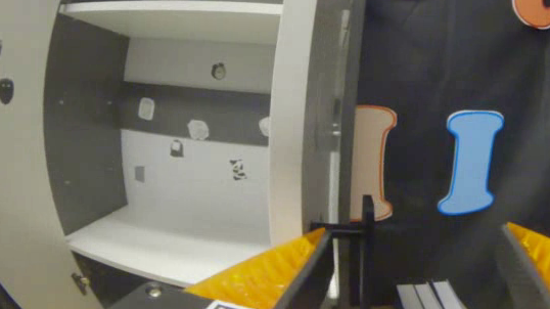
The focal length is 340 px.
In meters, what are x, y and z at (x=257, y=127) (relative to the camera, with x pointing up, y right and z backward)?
(0.065, -0.040, -0.727)

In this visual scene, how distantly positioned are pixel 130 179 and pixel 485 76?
36.55 inches

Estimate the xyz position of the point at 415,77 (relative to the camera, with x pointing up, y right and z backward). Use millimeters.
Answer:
(200, 319, -681)

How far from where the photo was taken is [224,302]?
0.104 metres

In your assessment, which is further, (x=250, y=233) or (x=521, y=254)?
(x=250, y=233)

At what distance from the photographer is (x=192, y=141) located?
0.754 meters

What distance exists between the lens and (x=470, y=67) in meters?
0.642

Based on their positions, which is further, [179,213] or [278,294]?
[179,213]

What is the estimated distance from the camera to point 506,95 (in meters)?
0.649

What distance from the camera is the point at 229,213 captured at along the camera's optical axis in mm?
778

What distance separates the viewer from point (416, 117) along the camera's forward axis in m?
0.706

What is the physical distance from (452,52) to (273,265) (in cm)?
73.1

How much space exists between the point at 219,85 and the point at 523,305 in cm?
70.8

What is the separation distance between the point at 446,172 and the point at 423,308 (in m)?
0.397

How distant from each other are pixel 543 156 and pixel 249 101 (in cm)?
76.6

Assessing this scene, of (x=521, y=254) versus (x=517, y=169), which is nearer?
(x=521, y=254)

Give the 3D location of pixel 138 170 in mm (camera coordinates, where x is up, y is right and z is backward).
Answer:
(-57, -345, -778)

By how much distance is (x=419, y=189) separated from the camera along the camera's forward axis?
2.493 ft

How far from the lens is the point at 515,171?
701 millimetres

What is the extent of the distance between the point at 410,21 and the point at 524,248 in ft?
2.345

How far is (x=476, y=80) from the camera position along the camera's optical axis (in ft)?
2.133
